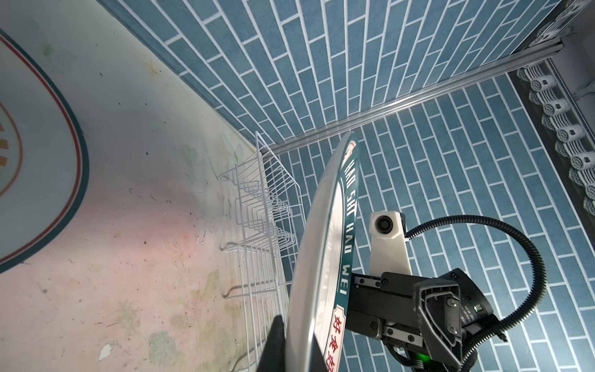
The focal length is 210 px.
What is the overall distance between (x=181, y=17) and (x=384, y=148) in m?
0.647

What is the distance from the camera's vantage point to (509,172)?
2.017ft

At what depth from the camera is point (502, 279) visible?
0.589 metres

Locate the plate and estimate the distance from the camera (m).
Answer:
(319, 258), 0.077 m

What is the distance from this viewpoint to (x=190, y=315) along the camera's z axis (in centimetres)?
30.0

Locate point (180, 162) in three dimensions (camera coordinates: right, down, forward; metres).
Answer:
(-0.185, -0.064, 0.355)

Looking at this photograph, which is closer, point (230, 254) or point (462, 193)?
point (230, 254)

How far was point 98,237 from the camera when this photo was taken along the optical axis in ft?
0.702

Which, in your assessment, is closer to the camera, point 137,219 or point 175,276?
point 137,219

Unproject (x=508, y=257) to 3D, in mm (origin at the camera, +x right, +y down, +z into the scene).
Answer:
(623, 143, 591)

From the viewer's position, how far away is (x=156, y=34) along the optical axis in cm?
35.9

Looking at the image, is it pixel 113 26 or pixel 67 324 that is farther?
pixel 113 26

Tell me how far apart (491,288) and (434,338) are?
2.143 feet

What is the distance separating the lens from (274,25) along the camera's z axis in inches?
15.30

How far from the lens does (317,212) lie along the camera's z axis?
87 millimetres

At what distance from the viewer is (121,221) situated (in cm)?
24.0

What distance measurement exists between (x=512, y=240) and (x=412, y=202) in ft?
0.876

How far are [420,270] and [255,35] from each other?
73.1 centimetres
